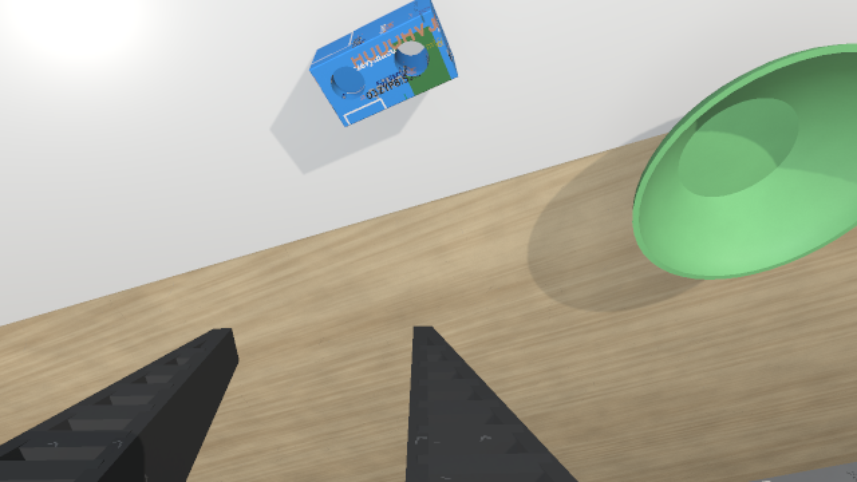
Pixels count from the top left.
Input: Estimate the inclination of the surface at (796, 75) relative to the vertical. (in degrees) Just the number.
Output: 52
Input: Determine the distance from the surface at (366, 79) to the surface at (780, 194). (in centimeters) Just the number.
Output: 28.0
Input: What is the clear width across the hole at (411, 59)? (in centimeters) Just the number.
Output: 1.7
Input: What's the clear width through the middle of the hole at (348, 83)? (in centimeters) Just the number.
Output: 1.7
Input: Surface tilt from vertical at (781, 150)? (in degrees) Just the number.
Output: 89
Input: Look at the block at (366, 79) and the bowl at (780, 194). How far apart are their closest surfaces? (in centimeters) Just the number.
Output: 11.4
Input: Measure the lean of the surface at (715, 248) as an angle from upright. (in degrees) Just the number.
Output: 45
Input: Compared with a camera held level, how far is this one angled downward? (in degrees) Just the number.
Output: 48
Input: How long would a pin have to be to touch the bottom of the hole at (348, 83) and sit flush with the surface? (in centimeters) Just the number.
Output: 1.0
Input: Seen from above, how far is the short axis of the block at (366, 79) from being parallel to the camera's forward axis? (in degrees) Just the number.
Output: 24
